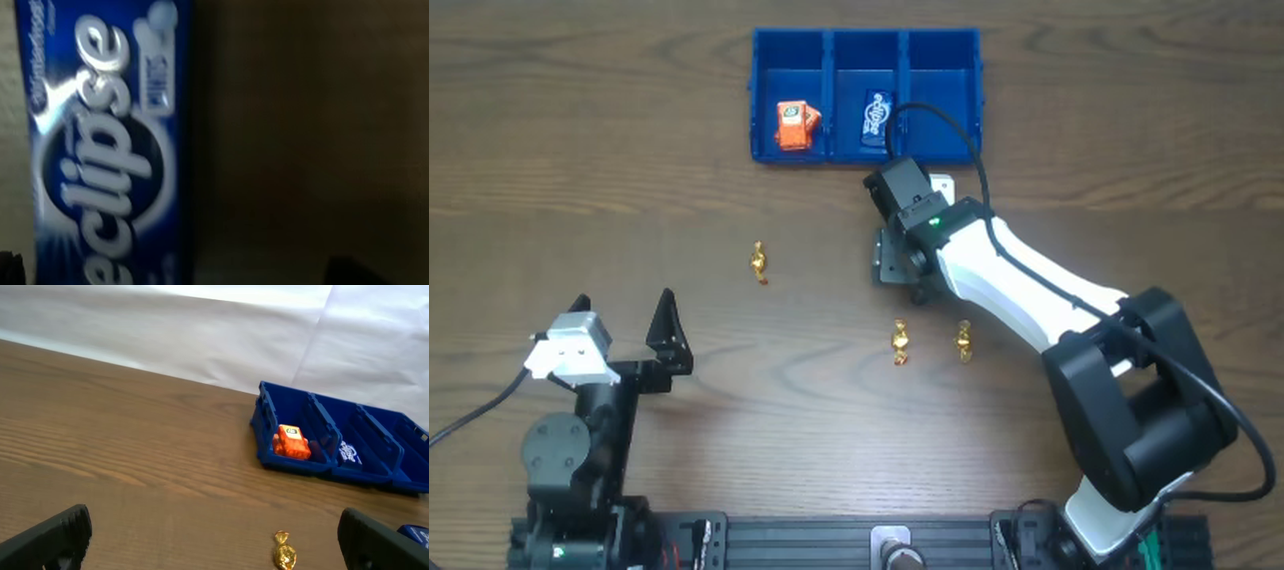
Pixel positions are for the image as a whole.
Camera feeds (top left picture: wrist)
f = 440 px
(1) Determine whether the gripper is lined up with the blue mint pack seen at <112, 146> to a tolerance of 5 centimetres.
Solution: Yep
